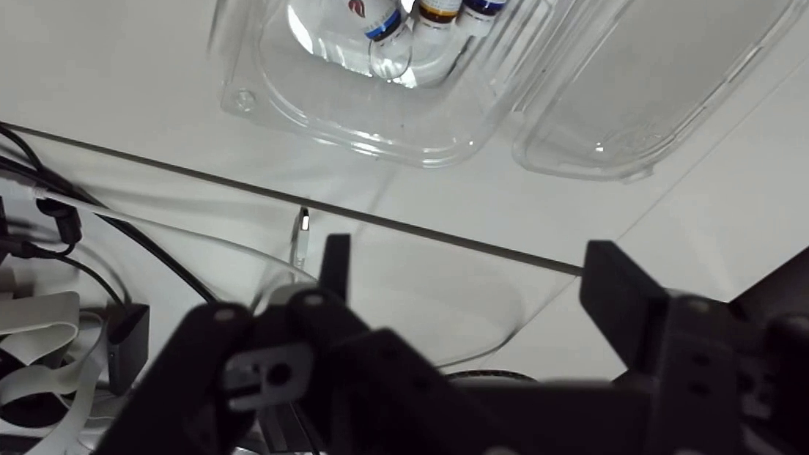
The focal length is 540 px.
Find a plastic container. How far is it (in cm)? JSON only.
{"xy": [368, 116], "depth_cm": 38.5}
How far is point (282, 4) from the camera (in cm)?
32.8
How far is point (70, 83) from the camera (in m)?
0.364
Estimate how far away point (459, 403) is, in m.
0.080
